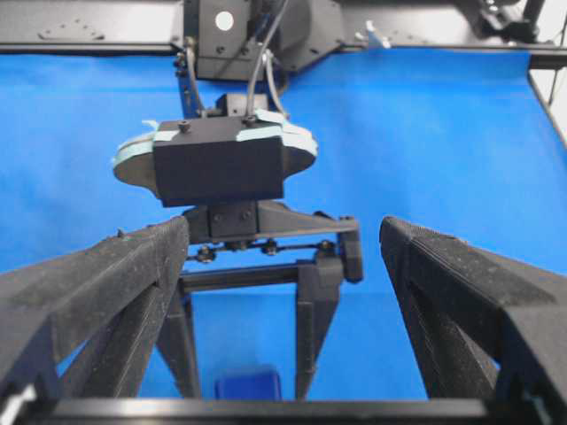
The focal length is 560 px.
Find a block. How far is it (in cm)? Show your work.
Location: (248, 388)
Edges: (214, 383), (280, 383)
Span in pixels = 280 - 214 = 66 px
Actual span ≈ 4.1 cm
Depth = focal length × actual span / span in pixels = 560 × 4.1 / 66 = 34.8 cm
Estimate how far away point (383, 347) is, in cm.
41.8
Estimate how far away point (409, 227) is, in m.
0.147
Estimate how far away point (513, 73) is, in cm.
63.8
